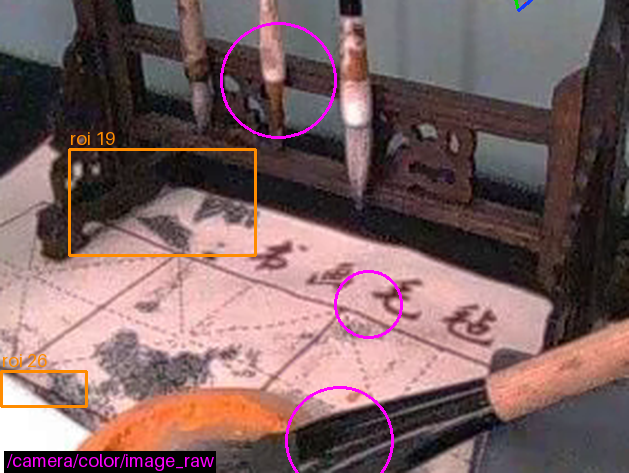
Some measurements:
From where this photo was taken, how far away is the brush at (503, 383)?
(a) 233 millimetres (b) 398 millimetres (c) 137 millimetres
(a) 233 millimetres
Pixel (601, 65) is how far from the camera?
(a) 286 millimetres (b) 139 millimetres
(a) 286 millimetres
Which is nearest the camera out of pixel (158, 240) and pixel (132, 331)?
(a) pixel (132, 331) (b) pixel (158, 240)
(a) pixel (132, 331)
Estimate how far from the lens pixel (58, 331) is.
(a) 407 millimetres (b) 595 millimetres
(a) 407 millimetres
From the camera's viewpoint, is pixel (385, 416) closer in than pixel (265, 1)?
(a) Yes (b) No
(a) Yes
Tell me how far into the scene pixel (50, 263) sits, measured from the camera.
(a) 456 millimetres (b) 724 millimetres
(a) 456 millimetres
